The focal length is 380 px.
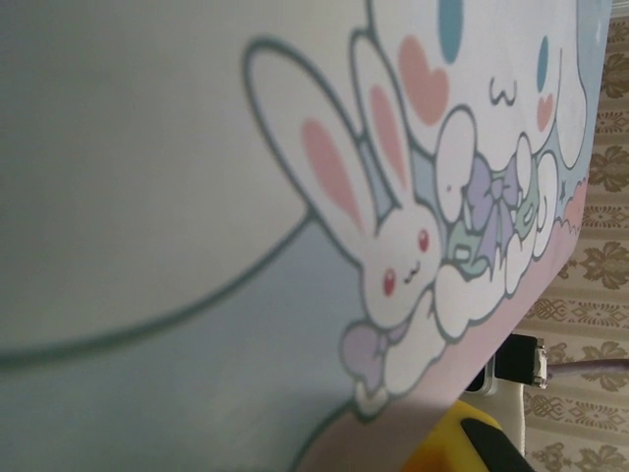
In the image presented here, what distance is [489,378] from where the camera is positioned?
0.590ft

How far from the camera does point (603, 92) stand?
1.861 ft

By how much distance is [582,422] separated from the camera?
21.02 inches

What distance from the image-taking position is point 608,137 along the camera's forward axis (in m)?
0.560

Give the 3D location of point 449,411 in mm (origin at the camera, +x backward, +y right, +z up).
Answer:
(-66, 23, -30)

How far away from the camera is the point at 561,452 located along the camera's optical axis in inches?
21.19

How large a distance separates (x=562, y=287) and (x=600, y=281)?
0.049m

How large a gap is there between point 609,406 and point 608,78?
476 millimetres

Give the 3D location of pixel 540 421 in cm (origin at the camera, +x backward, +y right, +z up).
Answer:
(-55.1, 32.3, -26.9)

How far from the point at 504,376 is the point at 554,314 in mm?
466

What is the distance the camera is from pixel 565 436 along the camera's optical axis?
53.9 centimetres

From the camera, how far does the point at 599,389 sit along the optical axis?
0.532 metres

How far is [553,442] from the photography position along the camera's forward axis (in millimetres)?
542

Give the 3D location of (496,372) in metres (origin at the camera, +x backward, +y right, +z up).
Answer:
(-0.179, 0.085, -0.064)

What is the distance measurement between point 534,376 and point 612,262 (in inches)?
19.20

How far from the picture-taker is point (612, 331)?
0.533 meters

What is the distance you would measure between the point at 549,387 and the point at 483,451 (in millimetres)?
617
